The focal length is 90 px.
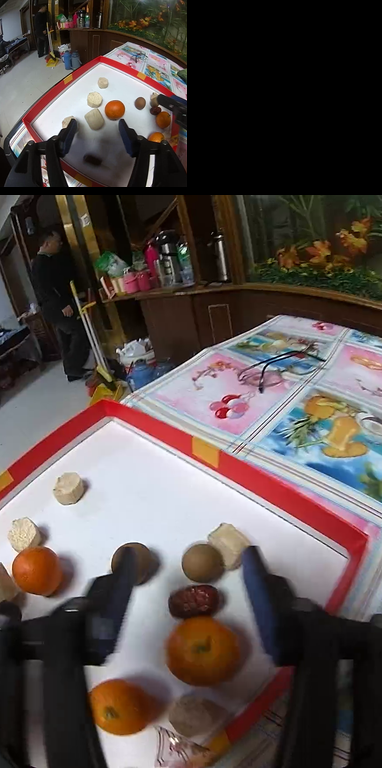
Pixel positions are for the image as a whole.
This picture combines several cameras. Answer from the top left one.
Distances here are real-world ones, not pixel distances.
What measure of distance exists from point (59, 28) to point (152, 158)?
6.535ft

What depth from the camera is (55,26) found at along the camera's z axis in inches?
50.68

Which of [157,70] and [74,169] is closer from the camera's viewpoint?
[74,169]

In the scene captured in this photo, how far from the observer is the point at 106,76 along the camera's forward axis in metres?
0.223

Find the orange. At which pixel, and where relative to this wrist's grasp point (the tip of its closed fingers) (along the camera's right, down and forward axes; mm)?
(163,119), offset (124, 8, -7)

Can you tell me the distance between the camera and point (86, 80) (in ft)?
0.685

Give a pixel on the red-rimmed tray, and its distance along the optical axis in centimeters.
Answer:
[84,67], 21.1 centimeters

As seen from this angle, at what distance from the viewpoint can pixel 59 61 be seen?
1813 mm

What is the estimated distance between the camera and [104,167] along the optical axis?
0.309 feet

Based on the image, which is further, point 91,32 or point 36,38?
point 36,38

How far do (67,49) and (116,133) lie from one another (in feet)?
5.597

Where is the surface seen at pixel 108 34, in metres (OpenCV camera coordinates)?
(0.215, -0.873, 1.083)

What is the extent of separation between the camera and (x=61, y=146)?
0.068 meters

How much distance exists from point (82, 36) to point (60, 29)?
0.583 meters

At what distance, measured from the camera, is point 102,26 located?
105.7 cm

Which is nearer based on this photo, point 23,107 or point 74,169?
point 74,169

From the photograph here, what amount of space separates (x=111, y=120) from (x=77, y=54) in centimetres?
142.9

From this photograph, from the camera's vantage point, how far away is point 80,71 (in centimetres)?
20.2

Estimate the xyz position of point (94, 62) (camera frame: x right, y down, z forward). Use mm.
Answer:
(3, -86, 237)
